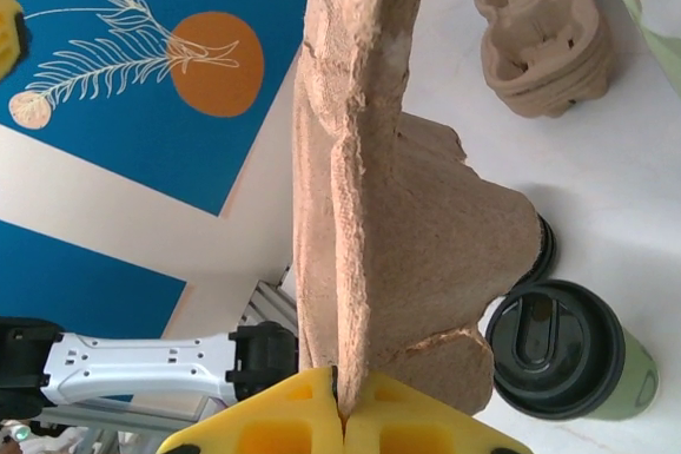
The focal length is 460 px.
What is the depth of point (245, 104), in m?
0.777
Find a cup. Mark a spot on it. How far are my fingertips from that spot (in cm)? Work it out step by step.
Where the fingertips would meet: pixel (344, 394), depth ~ 9.4 cm
Cup: pixel (569, 363), depth ~ 26.7 cm
Ahead = object depth - fingertip depth = 26.7 - 9.4 = 17.3 cm
Right of the fingertips ~ 13.3 cm
Down from the fingertips ~ 4.5 cm
Straight-line distance = sqrt(ahead**2 + right**2 + down**2) = sqrt(17.3**2 + 13.3**2 + 4.5**2) = 22.3 cm
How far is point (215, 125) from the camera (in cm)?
75.9
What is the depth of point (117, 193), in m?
0.709
